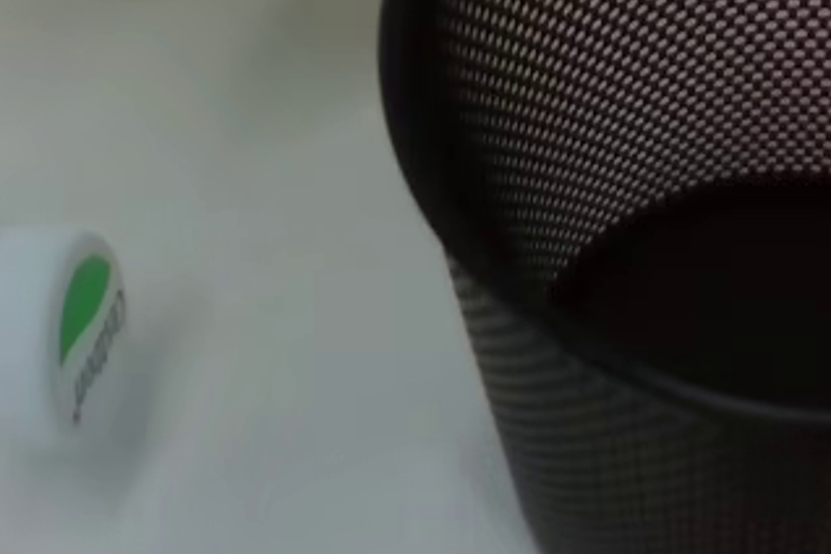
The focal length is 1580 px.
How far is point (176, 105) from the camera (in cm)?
28.5
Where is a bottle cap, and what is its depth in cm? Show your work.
Position in the image: (43, 327)
Opposite edges: (8, 434), (39, 227)
Size in the image = sqrt((39 - 8)^2 + (434 - 227)^2) = 209 px
True size: about 3.0 cm
Distance from the camera = focal length * true size / size in the image = 1580 * 3.0 / 209 = 22.7 cm
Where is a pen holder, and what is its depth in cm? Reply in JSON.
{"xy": [782, 338], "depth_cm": 23.5}
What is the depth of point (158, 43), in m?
0.29
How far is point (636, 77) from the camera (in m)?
0.21
